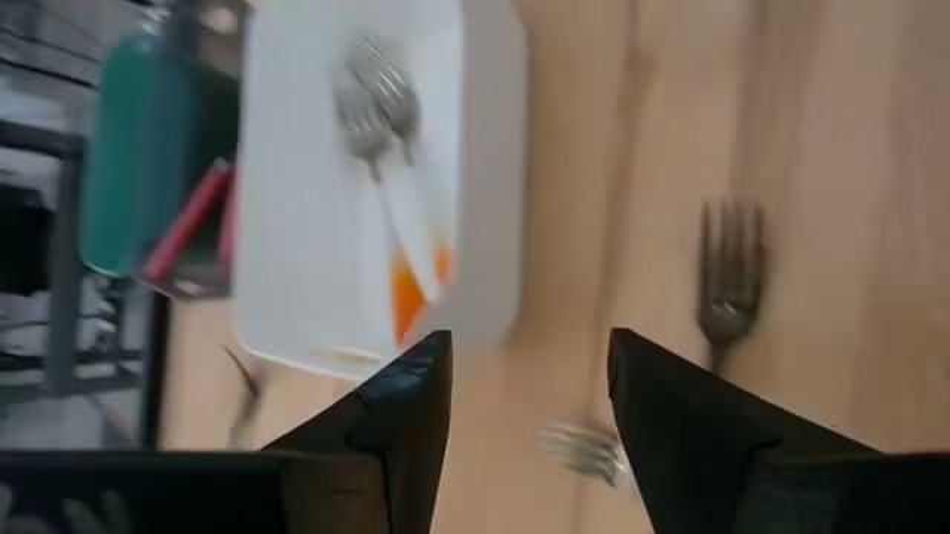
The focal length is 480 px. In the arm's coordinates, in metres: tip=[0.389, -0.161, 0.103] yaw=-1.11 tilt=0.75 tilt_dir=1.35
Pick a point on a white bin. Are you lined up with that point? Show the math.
White bin: pixel (373, 178)
Going straight down, the gripper lands at: (664, 337)
Gap right in the image ≈ -0.172 m
Gap up in the image ≈ 0.097 m
Image right, in the arm's axes = (cos(yaw), sin(yaw)) = (cos(-1.11), sin(-1.11)) = (0.445, -0.896)
Image up, in the arm's axes = (-sin(yaw), cos(yaw)) = (0.896, 0.445)
Move = gap right × image right + gap up × image up = -0.172 × (0.445, -0.896) + 0.097 × (0.896, 0.445) = (0.010, 0.197) m
New position = tip + move = (0.389, -0.161) + (0.010, 0.197) = (0.399, 0.036) m
Distance to move = √(0.010² + 0.197²) = 0.197 m
Lined up (within 0.02 m)? 0.197 ≥ 0.02, so no
